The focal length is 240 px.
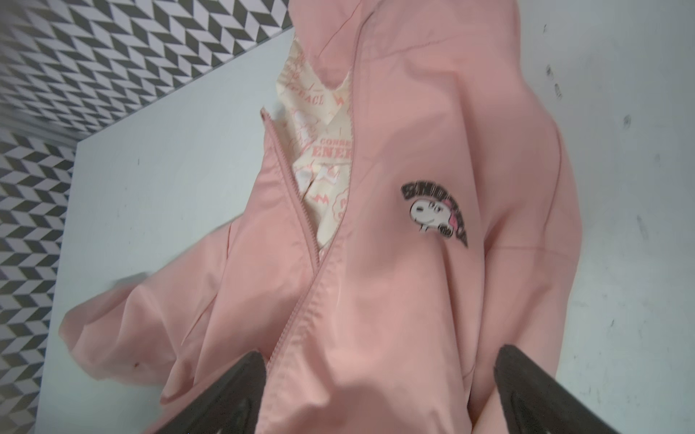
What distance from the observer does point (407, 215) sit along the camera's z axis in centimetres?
16.9

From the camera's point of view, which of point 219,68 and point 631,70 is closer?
point 631,70

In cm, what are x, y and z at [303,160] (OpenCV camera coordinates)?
(-6.4, -6.4, 25.4)

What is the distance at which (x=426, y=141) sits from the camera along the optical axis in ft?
0.559

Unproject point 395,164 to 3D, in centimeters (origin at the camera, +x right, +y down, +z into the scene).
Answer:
(2.2, -4.1, 17.4)

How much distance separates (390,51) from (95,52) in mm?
514

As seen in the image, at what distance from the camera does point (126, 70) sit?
42.2 centimetres

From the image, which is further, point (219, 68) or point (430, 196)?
point (219, 68)

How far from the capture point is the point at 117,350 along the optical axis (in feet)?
1.006

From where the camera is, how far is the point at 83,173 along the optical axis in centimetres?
58.6

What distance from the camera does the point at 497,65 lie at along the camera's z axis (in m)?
0.177

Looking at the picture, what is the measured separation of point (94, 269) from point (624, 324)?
30.56 inches

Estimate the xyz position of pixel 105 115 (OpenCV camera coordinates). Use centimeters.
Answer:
(-54.8, -21.7, 51.0)

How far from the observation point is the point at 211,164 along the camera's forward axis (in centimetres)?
40.2

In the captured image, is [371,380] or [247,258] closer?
[371,380]

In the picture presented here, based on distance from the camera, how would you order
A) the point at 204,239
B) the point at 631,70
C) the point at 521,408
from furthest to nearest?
1. the point at 204,239
2. the point at 631,70
3. the point at 521,408

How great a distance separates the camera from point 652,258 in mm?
171

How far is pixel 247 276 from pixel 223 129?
11.08 inches

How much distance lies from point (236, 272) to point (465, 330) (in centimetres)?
22.6

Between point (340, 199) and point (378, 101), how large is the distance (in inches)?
3.56

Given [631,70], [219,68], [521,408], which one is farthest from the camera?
[219,68]

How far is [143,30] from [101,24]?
1.99 inches

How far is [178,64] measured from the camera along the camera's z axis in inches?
16.42
